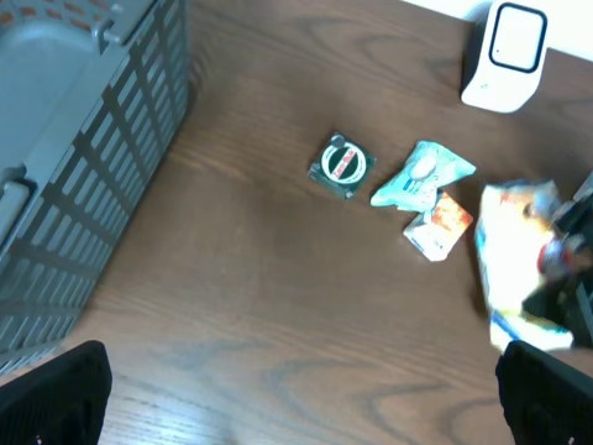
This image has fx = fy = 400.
How far away does the spot at pixel (429, 307) sit from the point where this was shot, in m? Round it. Format: JSON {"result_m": 0.49}
How far is the spot at pixel (153, 408) from where the picture was taken, in m? Round it. Format: JSON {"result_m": 0.42}
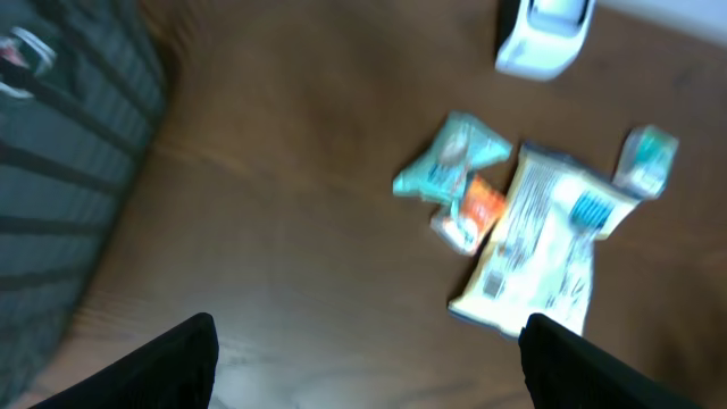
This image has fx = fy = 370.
How far away does the spot at pixel (142, 172) sit from the point where this was shot, in m? Round it. Format: JSON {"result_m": 0.37}
How far is the spot at pixel (574, 289) from where the picture was taken, in m? Round it. Format: JSON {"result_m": 0.36}
